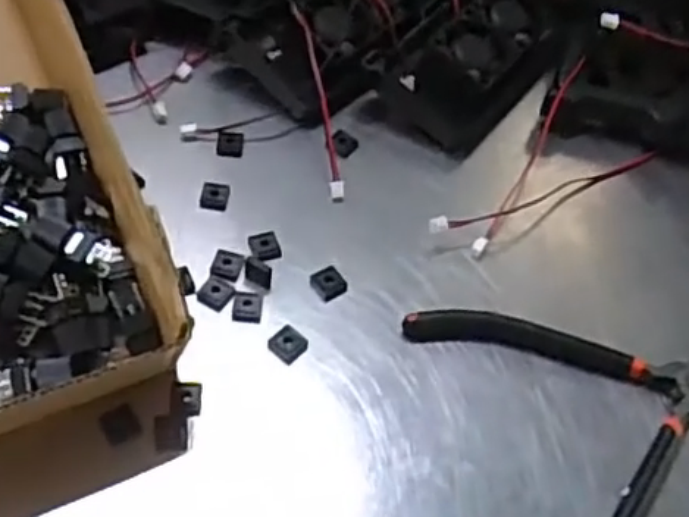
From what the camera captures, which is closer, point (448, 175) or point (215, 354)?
point (215, 354)

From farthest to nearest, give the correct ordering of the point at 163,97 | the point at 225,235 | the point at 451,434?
the point at 163,97 > the point at 225,235 > the point at 451,434

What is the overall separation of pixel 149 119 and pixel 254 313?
0.133m

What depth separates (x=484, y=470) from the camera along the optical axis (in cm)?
36.1

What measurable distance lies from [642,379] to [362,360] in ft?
0.404

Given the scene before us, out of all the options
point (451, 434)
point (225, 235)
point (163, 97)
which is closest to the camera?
point (451, 434)

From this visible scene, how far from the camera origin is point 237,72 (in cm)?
47.8

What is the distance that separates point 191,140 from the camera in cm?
45.1

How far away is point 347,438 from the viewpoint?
366mm

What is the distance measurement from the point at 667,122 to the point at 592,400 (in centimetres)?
18.2

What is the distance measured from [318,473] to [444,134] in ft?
0.678

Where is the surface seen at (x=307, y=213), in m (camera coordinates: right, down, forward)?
(-0.018, -0.022, 0.428)

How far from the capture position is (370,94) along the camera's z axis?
0.474 metres

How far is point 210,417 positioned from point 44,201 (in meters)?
0.117

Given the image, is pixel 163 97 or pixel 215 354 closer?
pixel 215 354

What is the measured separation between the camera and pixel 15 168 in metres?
0.373

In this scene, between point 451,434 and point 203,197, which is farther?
point 203,197

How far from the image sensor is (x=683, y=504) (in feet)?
1.187

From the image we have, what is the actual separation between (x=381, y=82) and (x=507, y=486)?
0.225m

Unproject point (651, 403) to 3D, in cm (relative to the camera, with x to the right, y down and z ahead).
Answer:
(13.3, 6.3, 38.6)

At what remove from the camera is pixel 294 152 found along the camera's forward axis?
45.0 cm

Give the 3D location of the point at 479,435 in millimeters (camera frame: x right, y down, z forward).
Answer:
(57, 74, 370)

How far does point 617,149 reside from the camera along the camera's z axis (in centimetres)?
49.0
